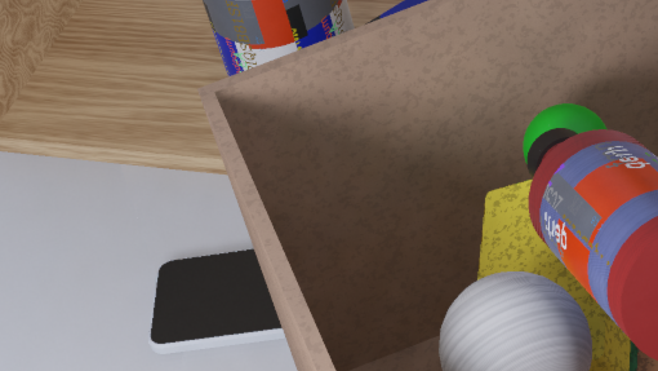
* **the ball located at (515, 348) distance from viewpoint:** 825 mm
* **the bottle located at (645, 244) camera depth:** 772 mm
* **the surface at (133, 85) depth beyond the surface at (600, 360):** 425 mm
* **sensor-to-surface at (499, 162) distance:** 1022 mm
* **the surface at (149, 67) camera depth:** 1308 mm
* **viewer distance to the surface at (123, 132):** 1264 mm
* **camera range to the surface at (524, 107):** 1004 mm
